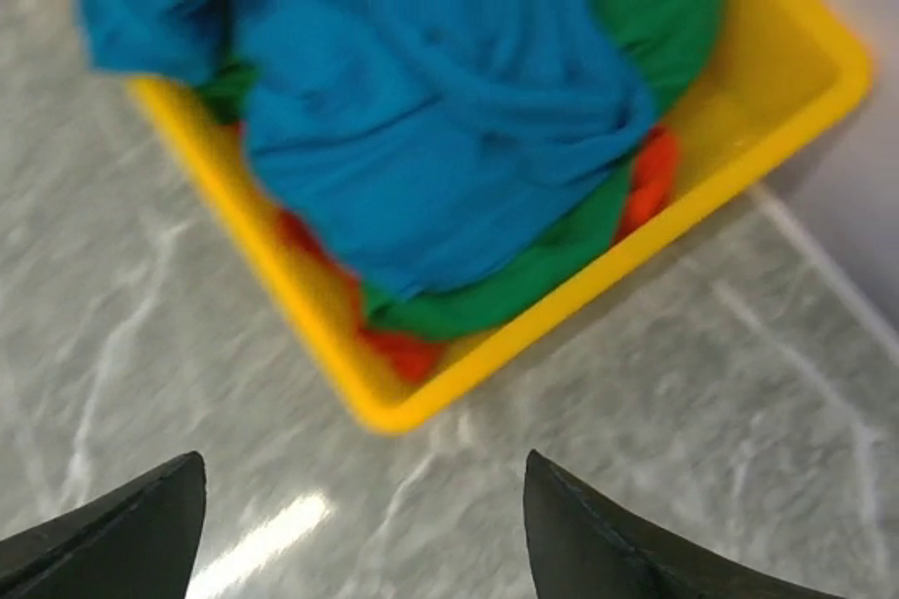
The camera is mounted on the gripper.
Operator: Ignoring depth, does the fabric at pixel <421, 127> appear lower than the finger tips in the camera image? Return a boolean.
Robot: False
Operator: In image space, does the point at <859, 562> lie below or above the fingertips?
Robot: Below
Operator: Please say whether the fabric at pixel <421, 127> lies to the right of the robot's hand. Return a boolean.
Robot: True
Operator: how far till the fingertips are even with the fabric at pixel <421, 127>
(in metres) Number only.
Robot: 0.182
